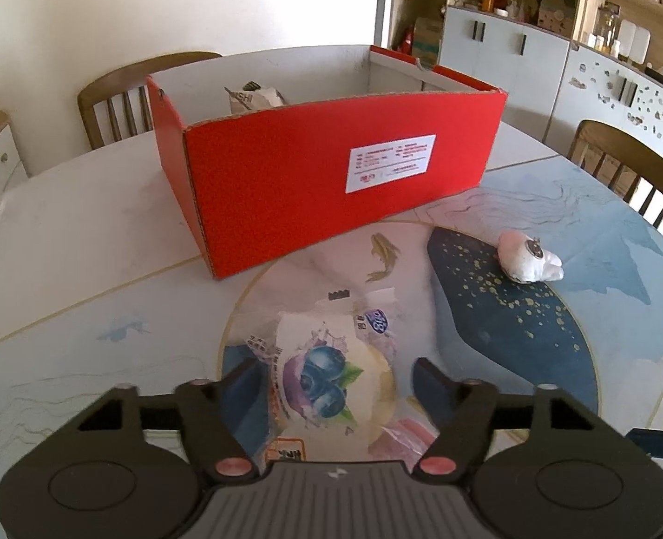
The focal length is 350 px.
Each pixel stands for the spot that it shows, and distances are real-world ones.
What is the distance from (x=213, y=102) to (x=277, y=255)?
0.692 ft

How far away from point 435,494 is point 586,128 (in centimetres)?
95.3

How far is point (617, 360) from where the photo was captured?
0.188m

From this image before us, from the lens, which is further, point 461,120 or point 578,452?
point 461,120

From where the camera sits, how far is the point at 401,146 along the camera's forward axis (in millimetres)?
237

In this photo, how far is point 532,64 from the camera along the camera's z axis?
1.582m

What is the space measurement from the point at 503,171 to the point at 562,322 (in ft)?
0.755

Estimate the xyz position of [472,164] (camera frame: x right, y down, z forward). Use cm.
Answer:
(13.5, -10.2, 30.5)

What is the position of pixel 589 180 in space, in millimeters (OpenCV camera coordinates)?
(383, -137, 402)

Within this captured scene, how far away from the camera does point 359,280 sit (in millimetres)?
235

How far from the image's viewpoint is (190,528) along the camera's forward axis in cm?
4.0

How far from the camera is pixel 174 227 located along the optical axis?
0.270 metres

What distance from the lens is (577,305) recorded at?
226mm

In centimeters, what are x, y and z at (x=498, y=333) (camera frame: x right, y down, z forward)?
(10.9, 4.1, 20.6)

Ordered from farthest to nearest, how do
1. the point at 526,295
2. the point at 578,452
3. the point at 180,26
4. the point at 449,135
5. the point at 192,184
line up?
the point at 180,26
the point at 449,135
the point at 526,295
the point at 192,184
the point at 578,452

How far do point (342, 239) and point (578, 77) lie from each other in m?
2.048

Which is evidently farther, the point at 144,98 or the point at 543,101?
the point at 543,101

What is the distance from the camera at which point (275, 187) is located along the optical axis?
8.00 inches

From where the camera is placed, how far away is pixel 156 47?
787 millimetres

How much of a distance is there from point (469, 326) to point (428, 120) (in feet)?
0.485

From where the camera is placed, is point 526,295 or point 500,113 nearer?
point 526,295

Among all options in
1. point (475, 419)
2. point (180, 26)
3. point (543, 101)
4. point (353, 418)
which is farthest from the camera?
point (543, 101)

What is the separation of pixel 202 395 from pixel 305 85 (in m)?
0.385
